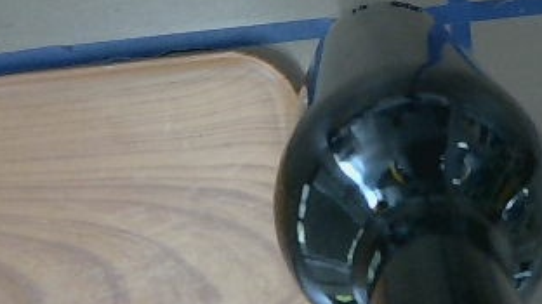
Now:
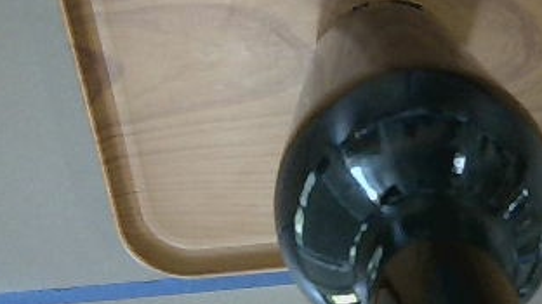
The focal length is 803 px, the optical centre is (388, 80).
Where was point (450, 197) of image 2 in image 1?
moved
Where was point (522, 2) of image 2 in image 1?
[102, 255]
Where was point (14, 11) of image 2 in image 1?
out of view
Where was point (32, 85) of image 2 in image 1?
out of view
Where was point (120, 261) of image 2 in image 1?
out of view
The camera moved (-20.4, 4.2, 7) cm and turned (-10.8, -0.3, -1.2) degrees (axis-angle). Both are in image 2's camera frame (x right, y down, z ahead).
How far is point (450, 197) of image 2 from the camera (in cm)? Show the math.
Match in image 1: it moved, so can't triangulate
Estimated depth ≈ 17.8 cm
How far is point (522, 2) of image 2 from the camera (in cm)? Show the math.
Match in image 1: (102, 255)
Lens distortion: small
With the camera's turn undone = (102, 255) rotated by (10.8, 0.3, 1.2) degrees = (111, 95)
Shift in x = 111 - 522 = -411 px
Pixels from centre = 111 - 388 = -277 px
Depth = (focal length · move right - pixels from centre · move ahead) / shift = (803 · (-20.4) - (-277) · 7) / (-411) = (-16381.2 - (-1939)) / (-411) = -14442.2 / (-411) = 35.1 cm
